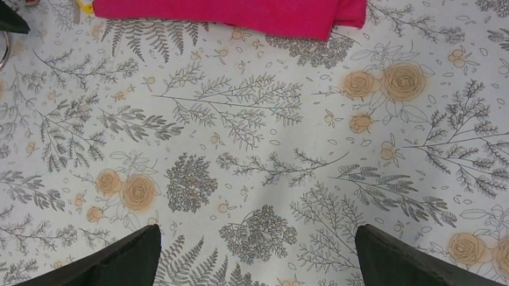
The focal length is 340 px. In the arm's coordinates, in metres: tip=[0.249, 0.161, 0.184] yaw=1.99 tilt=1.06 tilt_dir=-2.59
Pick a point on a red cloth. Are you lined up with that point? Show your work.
Red cloth: pixel (293, 5)
Spot straight below the gripper: (306, 240)
Offset right in the image ~ -0.004 m
Offset up in the image ~ 0.229 m
Image right, in the arm's axes = (cos(yaw), sin(yaw)) = (cos(1.99), sin(1.99)) = (-0.407, 0.913)
Image up, in the arm's axes = (-sin(yaw), cos(yaw)) = (-0.913, -0.407)
Move = offset right * image right + offset up * image up = -0.004 * (-0.407, 0.913) + 0.229 * (-0.913, -0.407) = (-0.207, -0.097) m
Target = tip + move = (0.249, 0.161) + (-0.207, -0.097) = (0.042, 0.064) m
Length of the move = sqrt((-0.207)**2 + (-0.097)**2) = 0.229 m
Lined up (within 0.02 m)? 0.229 >= 0.02, so no
